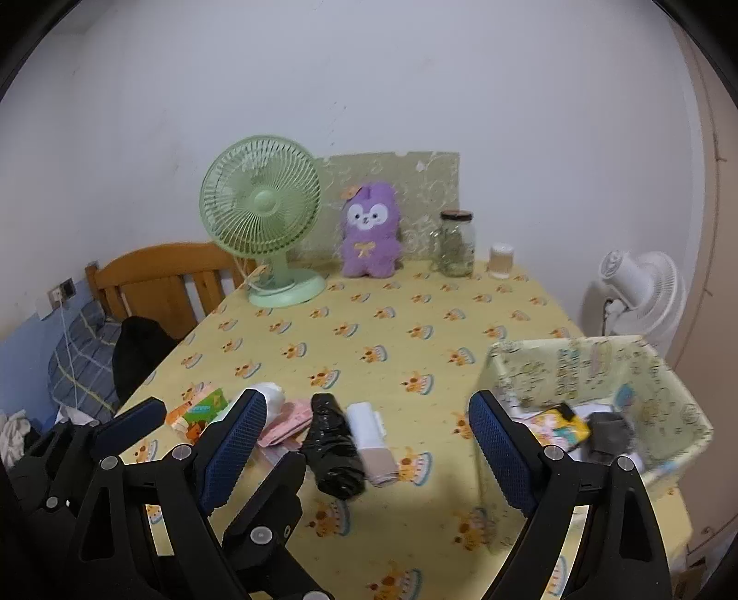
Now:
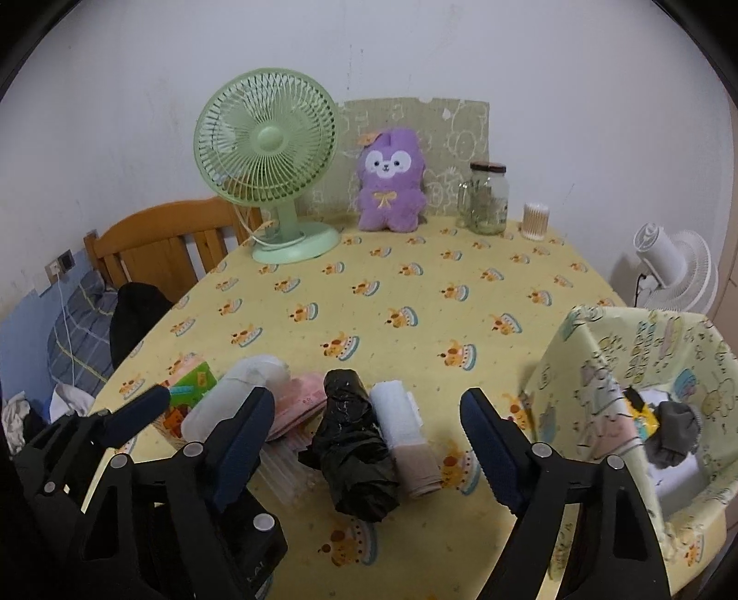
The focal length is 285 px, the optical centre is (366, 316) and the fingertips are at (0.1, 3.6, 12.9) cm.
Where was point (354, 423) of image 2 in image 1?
[332, 431]
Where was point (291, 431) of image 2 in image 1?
[286, 439]
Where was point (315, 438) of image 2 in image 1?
[304, 443]
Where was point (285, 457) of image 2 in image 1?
[282, 457]
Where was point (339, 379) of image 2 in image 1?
[321, 399]
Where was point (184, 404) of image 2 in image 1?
[203, 420]
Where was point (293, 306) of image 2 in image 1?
[286, 345]
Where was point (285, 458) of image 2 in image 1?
[282, 458]
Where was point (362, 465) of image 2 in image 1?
[337, 458]
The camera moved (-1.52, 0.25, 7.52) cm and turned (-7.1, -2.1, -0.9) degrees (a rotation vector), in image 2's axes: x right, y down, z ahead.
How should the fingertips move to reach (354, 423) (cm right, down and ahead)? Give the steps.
In image 1: (332, 431)
Lens distortion: too large to triangulate
Depth by eye ≈ 17.2 cm
Right of the camera ≈ -0.8 cm
Down from the camera ≈ 6.8 cm
Offset = (right, down, depth) − fingertips = (-0.8, 6.8, 17.2) − (0.1, 3.6, 12.9) = (-0.9, 3.2, 4.3) cm
Between the fingers? no
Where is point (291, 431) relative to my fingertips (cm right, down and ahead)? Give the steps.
In image 1: (286, 439)
Lens distortion: too large to triangulate
Depth by eye ≈ 19.0 cm
Right of the camera ≈ -5.5 cm
Down from the camera ≈ 8.3 cm
Offset = (right, down, depth) − fingertips = (-5.5, 8.3, 19.0) − (0.1, 3.6, 12.9) = (-5.6, 4.7, 6.1) cm
Between the fingers? no
